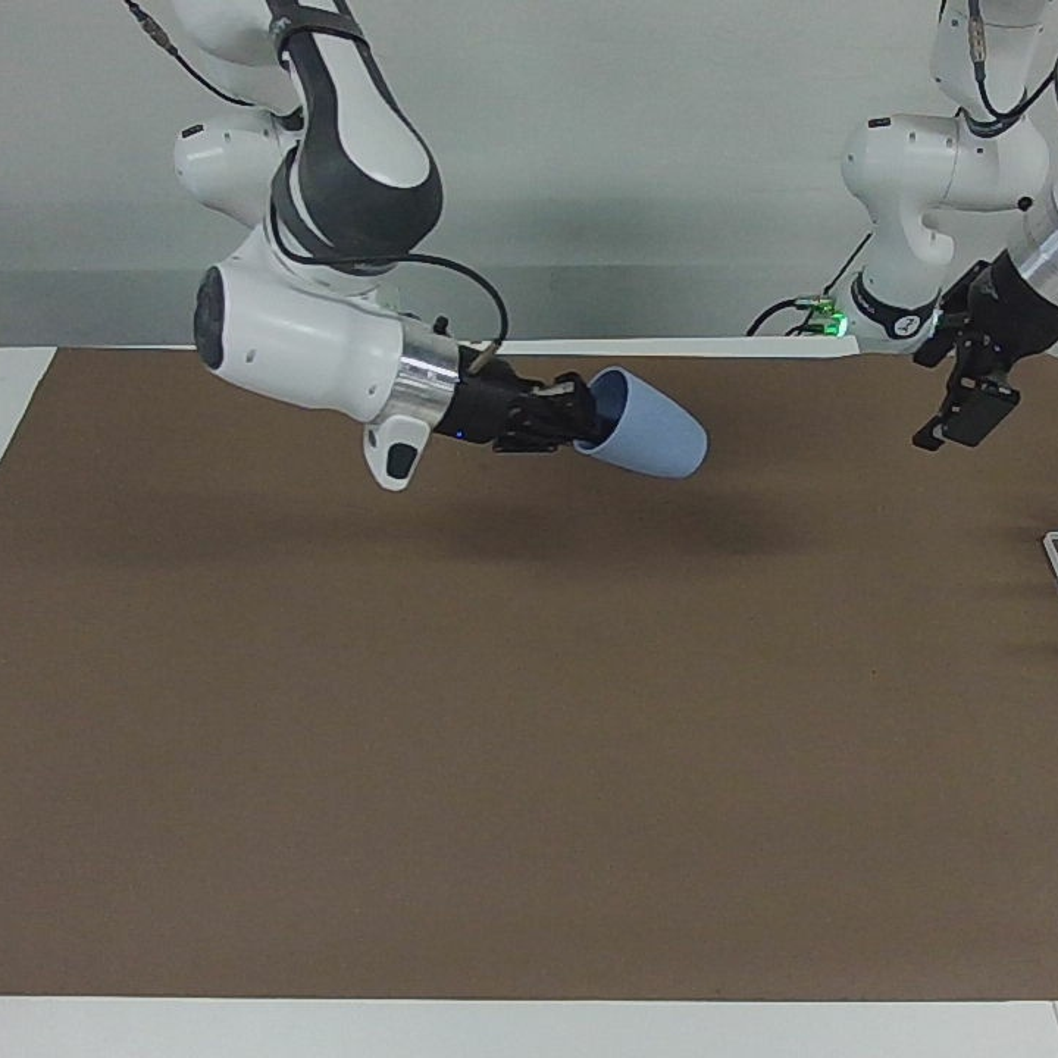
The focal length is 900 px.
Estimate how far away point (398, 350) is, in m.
0.661
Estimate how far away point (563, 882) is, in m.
0.839
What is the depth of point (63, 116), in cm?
158.9
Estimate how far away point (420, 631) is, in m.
0.989
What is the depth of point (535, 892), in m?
0.834
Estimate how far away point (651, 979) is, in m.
0.788
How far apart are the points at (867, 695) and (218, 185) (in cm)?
95.8
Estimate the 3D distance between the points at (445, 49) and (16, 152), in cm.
80.9
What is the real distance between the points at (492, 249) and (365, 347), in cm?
127.7
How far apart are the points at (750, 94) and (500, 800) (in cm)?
131.4
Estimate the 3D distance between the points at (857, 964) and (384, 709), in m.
0.510
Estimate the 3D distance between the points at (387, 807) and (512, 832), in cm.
12.5
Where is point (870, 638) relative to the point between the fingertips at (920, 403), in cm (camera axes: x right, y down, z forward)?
2.2, 22.8, 21.5
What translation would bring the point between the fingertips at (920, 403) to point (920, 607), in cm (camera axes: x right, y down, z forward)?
8.5, 19.6, 23.7
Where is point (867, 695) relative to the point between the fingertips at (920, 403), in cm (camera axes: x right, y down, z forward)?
0.7, 28.4, 17.7
